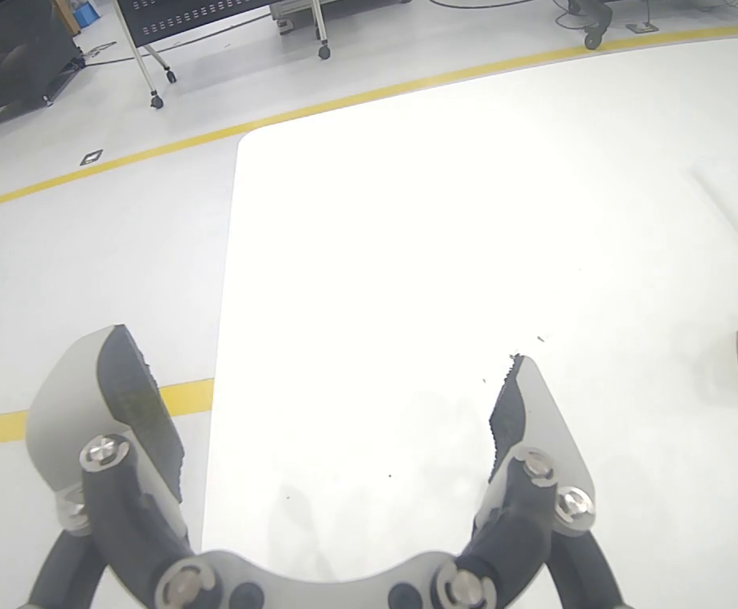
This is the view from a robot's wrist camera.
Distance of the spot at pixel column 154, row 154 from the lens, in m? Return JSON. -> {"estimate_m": 2.03}
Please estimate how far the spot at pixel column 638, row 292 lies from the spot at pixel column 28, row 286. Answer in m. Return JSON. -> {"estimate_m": 2.08}
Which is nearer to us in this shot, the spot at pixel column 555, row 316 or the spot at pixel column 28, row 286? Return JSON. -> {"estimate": "spot at pixel column 555, row 316"}
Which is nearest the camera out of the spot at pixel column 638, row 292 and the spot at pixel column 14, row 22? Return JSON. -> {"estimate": "spot at pixel column 638, row 292"}
